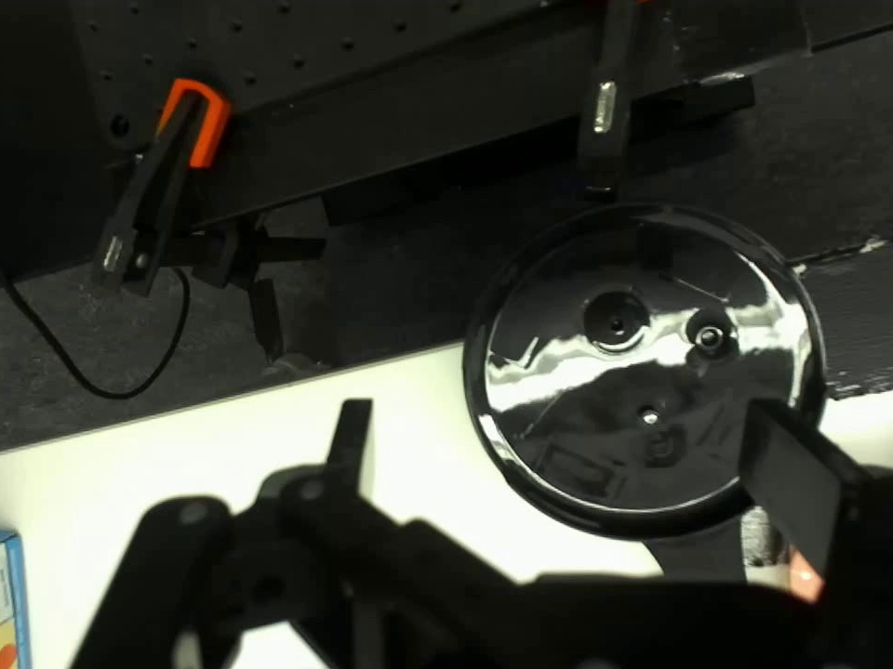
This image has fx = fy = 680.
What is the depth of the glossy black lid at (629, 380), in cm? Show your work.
Actual span ~ 11.8 cm
Edges: (533, 502), (749, 232)
Span in the image = sqrt((749 - 533)**2 + (502 - 232)**2) = 346 px
Distance from the camera = focal length * actual span / span in the image = 680 * 11.8 / 346 = 23.2 cm
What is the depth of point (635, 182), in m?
0.977
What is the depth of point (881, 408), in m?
0.240
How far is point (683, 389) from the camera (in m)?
0.242
